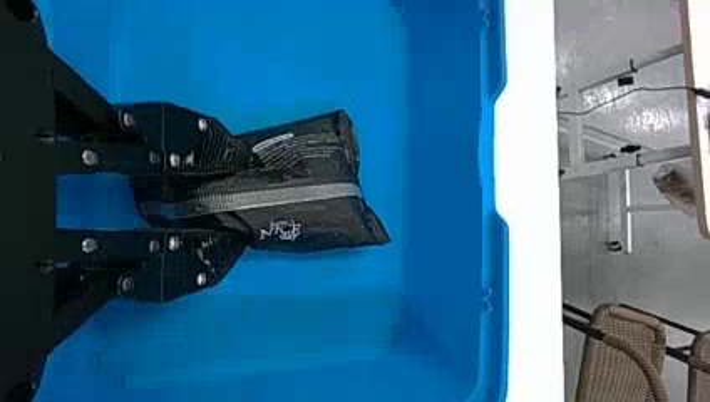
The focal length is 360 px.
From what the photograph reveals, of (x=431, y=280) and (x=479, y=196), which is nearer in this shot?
(x=479, y=196)

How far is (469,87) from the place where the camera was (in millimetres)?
240

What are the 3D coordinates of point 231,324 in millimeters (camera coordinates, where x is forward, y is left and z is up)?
(207, 73, -71)

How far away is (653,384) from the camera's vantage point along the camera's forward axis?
2.590 ft

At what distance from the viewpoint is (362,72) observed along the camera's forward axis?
267 mm

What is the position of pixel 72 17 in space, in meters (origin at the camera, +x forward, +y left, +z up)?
(0.162, 0.129, 0.082)

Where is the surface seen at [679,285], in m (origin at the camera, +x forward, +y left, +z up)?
(2.258, -1.999, -0.540)

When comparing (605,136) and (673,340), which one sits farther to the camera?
(673,340)

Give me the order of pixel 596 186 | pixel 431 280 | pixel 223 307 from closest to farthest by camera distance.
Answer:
pixel 223 307
pixel 431 280
pixel 596 186

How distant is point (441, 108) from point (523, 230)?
166mm

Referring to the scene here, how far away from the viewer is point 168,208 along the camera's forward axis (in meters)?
0.170

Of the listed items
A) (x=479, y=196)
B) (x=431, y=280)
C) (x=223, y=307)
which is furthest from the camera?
(x=431, y=280)

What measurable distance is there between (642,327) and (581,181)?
35.41 inches

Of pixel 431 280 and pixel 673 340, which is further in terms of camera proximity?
pixel 673 340

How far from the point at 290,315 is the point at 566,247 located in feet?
5.896

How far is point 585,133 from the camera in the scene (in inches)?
59.54

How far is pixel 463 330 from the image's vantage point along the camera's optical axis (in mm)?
223

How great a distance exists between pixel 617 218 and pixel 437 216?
7.106ft

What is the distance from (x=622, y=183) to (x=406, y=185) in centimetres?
209.5

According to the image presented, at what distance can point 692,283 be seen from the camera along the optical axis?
235.0 cm

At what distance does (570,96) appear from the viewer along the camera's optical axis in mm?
1117

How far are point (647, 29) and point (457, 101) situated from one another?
9.814ft

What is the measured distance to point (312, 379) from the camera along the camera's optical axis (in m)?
0.208
